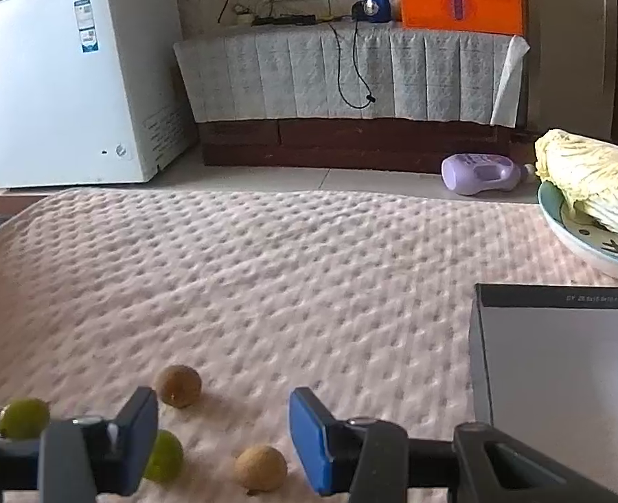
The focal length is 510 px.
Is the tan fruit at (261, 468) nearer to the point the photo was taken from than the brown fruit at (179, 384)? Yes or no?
Yes
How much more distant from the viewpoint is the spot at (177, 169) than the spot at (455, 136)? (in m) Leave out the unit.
0.29
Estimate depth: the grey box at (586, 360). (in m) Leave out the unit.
0.28
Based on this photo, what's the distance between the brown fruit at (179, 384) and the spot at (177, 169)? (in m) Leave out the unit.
1.76
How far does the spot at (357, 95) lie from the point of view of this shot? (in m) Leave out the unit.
1.65
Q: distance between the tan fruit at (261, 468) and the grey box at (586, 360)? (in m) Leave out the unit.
0.21
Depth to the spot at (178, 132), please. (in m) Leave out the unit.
1.98
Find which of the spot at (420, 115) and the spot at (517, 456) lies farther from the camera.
spot at (420, 115)
